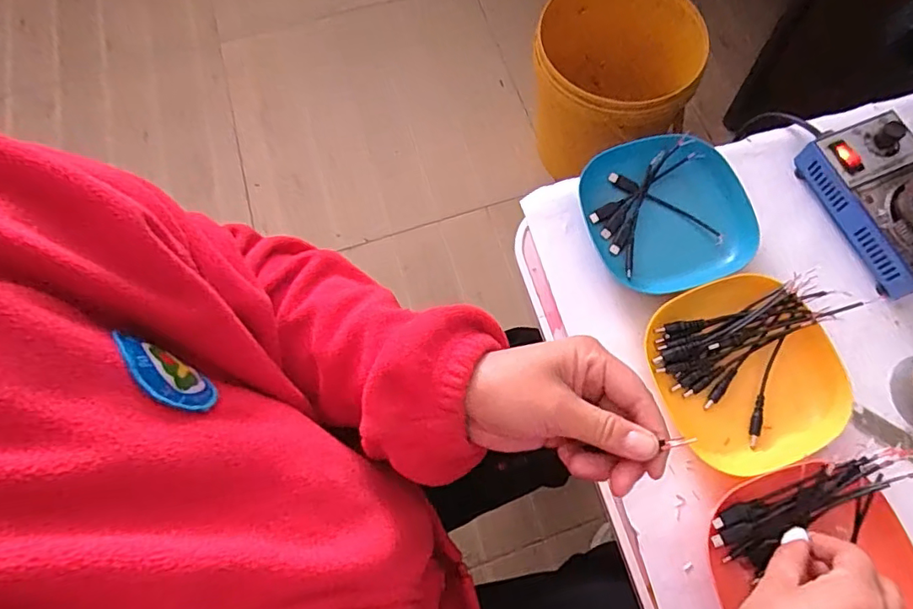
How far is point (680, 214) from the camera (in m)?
0.45
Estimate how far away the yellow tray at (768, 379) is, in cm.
41.7
